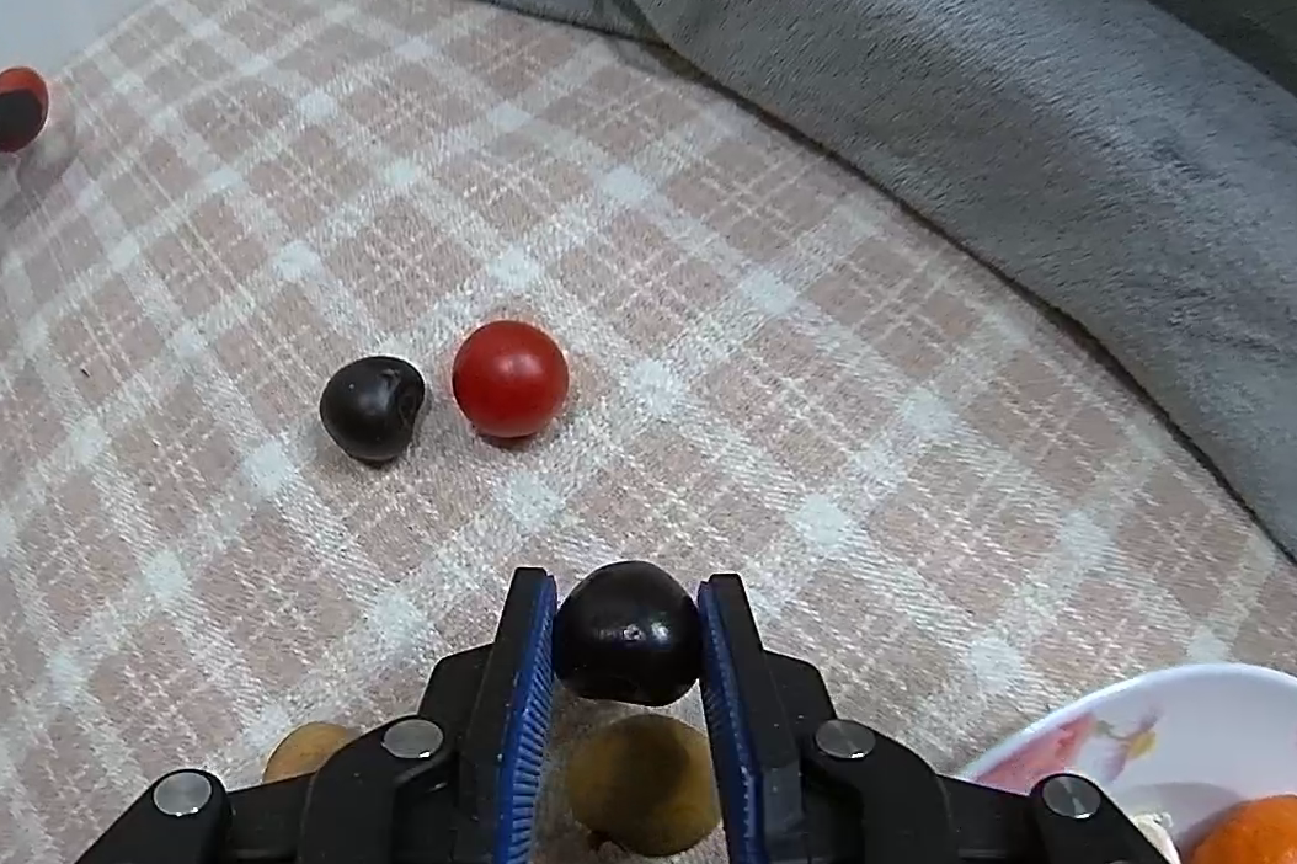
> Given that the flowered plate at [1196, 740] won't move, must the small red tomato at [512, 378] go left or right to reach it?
right
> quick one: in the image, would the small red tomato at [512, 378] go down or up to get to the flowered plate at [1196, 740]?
down
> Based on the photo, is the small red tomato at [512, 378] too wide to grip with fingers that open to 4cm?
no
